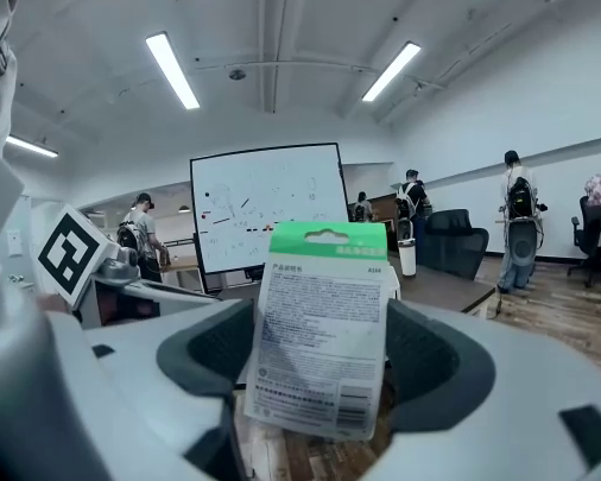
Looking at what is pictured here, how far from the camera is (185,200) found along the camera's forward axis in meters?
3.382

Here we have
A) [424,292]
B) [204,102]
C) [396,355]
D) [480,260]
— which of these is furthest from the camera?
[204,102]

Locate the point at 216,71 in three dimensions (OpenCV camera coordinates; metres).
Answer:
(-1.409, -2.562, 1.972)

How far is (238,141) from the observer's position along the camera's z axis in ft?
9.807

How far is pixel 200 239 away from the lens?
127.0cm

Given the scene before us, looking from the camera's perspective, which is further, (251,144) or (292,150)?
(251,144)

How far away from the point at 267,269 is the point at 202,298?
4.71 inches

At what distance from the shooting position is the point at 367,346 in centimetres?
8.2

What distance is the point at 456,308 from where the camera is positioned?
0.463 metres

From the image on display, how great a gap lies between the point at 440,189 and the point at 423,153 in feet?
2.590

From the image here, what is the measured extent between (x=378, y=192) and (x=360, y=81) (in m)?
2.471

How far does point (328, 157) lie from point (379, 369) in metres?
1.431

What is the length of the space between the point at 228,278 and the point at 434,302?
127.31 inches

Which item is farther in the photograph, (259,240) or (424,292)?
(259,240)

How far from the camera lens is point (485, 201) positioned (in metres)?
1.860

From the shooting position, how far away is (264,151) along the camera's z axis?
1.245 meters

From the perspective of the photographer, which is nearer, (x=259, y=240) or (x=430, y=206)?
(x=259, y=240)

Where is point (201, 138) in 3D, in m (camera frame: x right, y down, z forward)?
(-1.928, -1.856, 2.862)

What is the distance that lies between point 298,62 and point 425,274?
8.264 ft

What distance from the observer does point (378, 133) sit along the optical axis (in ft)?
11.006

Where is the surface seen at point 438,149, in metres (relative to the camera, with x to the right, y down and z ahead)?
(2.469, -1.584, 2.383)

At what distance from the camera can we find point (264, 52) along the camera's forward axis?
1.676 metres

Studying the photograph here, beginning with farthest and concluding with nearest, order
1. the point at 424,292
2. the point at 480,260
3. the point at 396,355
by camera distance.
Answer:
1. the point at 480,260
2. the point at 424,292
3. the point at 396,355
